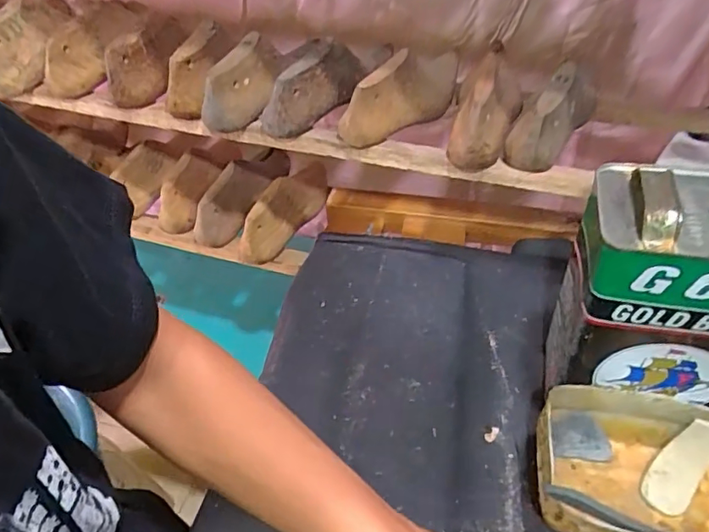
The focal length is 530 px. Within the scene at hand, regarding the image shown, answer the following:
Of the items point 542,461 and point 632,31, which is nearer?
point 542,461

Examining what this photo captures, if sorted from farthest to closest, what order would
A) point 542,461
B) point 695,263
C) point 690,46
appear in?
point 690,46, point 542,461, point 695,263

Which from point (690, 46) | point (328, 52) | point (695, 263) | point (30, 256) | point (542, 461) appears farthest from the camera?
point (690, 46)

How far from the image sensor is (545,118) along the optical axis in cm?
51.3

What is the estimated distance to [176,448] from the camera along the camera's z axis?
34.6cm

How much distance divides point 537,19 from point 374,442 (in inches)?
24.69

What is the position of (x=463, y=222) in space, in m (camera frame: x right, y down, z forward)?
(0.158, -0.063, 0.763)

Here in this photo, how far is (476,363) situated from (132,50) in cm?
55.8

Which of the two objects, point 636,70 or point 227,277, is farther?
point 227,277

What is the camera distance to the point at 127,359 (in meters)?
0.308

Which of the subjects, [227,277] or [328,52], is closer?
[328,52]

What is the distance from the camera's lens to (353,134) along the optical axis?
23.02 inches

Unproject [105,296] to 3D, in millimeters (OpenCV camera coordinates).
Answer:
(-138, 17, 291)

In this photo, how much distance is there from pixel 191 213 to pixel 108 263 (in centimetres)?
49.7

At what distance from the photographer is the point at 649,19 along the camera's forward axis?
0.763 metres

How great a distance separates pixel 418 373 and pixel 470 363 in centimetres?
7.2

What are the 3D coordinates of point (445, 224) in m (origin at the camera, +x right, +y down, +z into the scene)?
(0.131, -0.060, 0.765)

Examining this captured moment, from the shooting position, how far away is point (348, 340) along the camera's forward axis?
0.610 meters

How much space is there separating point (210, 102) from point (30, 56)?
0.275 metres

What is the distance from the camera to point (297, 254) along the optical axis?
76.4 cm

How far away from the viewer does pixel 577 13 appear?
748mm

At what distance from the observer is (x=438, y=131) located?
852mm

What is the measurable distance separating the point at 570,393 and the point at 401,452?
0.169 metres
